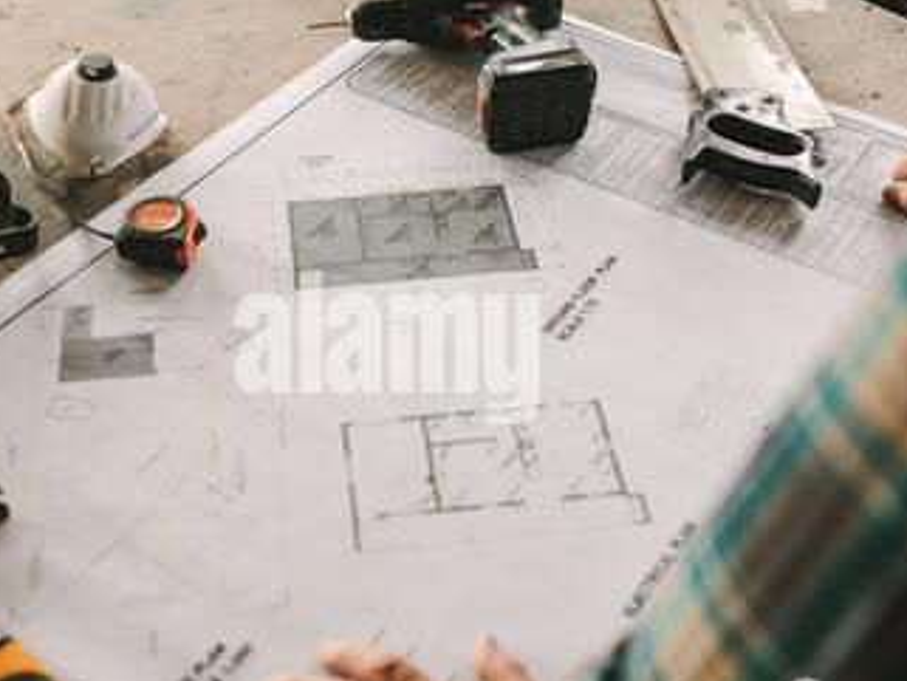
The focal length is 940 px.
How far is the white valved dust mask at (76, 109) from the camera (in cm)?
68.2
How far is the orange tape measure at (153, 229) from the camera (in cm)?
62.3
